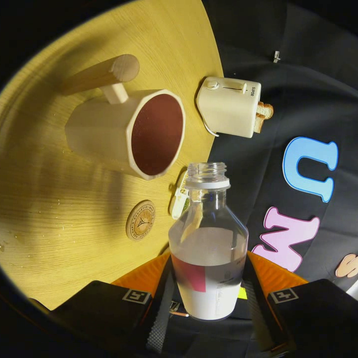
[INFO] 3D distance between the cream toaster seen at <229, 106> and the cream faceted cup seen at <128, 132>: 34.5 cm
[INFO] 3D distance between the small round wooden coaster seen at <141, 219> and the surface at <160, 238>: 11.3 cm
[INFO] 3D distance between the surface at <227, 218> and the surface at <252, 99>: 34.6 cm
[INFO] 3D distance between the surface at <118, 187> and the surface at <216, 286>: 20.3 cm
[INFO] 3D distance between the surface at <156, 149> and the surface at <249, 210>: 63.4 cm
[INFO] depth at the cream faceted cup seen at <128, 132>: 8.2 cm
